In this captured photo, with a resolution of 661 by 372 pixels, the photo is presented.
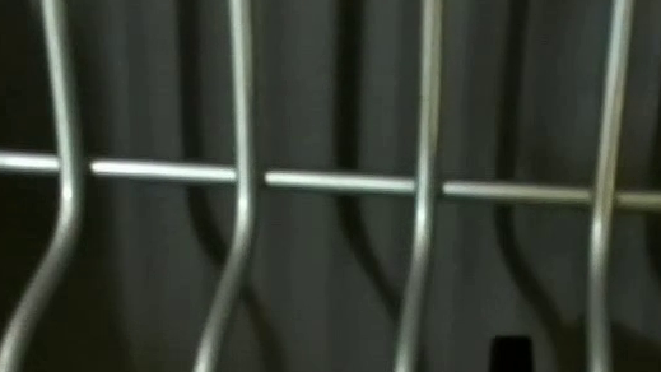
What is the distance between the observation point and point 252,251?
18.7cm

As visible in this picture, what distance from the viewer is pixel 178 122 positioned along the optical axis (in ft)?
0.601

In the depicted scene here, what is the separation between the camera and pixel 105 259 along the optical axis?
19.3 centimetres

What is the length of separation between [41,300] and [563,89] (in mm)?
106

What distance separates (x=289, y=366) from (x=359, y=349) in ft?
0.050

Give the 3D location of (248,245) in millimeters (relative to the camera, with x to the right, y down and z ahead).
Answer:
(-15, 11, 181)

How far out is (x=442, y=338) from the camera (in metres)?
0.186

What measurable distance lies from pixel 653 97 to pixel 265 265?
81 mm

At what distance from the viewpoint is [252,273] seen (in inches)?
7.46

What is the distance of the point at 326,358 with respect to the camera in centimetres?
19.2

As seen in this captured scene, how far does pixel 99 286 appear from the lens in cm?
19.5

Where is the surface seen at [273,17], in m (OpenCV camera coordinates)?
(-0.009, -0.029, 0.174)

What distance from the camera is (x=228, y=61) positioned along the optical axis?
178mm

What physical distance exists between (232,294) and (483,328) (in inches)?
1.93
